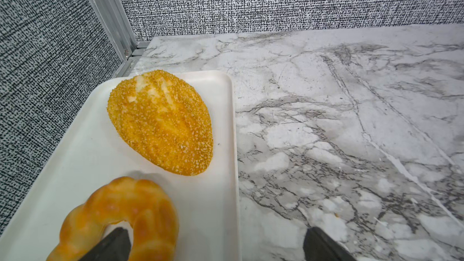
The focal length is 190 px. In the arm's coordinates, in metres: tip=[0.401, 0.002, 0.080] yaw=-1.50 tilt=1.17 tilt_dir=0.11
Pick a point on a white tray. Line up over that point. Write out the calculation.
White tray: pixel (85, 162)
Spot straight below the gripper: (221, 259)
Gap right in the picture ≈ -0.158 m
Gap up in the picture ≈ 0.091 m
Picture right, in the arm's axes = (cos(yaw), sin(yaw)) = (cos(-1.50), sin(-1.50)) = (0.071, -0.997)
Picture up, in the arm's axes = (-sin(yaw), cos(yaw)) = (0.997, 0.071)
Move = gap right * picture right + gap up * picture up = -0.158 * (0.071, -0.997) + 0.091 * (0.997, 0.071) = (0.080, 0.164) m
Goal = tip + move = (0.401, 0.002) + (0.080, 0.164) = (0.481, 0.166) m
Length of the move = sqrt(0.080^2 + 0.164^2) = 0.182 m
Lined up to begin with (within 0.02 m)? 0.182 >= 0.02, so no
